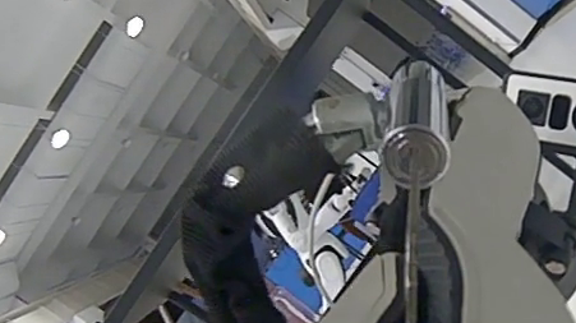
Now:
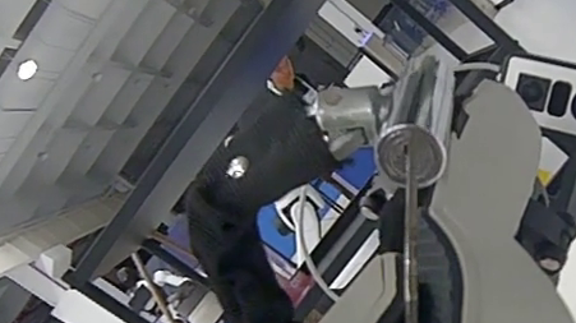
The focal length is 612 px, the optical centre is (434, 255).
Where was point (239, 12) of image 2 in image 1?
[260, 74]
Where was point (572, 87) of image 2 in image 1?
[572, 99]
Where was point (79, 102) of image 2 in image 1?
[110, 168]
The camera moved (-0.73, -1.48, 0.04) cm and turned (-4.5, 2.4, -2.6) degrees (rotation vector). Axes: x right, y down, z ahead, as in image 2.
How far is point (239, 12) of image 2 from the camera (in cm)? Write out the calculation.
Match in image 1: (260, 74)
Lens distortion: small
Without the rotation = (260, 74) rotated by (4.5, -2.4, 2.6) degrees = (237, 9)
Shift in y = 9 - 12 = -3 px, too small to triangulate
Estimated depth ≈ 725.5 cm
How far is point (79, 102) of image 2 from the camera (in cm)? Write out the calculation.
Match in image 1: (110, 168)
Lens distortion: small
Without the rotation = (110, 168) rotated by (4.5, -2.4, 2.6) degrees = (77, 100)
Shift in x = 77 - 79 = -2 px, too small to triangulate
Estimated depth ≈ 659.4 cm
